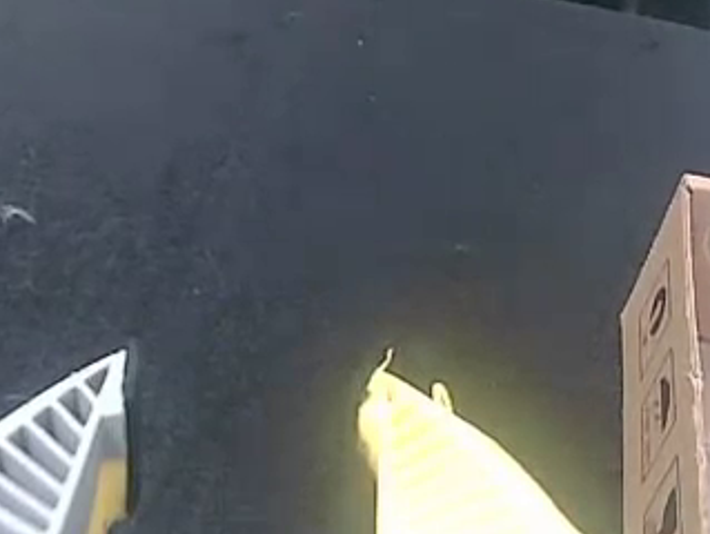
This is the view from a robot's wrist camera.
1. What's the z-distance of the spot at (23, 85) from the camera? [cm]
34.9 cm
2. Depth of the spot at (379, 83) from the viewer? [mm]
386 mm
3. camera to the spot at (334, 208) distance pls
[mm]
329 mm
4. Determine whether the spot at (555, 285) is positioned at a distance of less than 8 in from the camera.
no
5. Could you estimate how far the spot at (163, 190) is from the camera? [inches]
12.7 in
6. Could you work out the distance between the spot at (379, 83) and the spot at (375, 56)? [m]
0.018 m
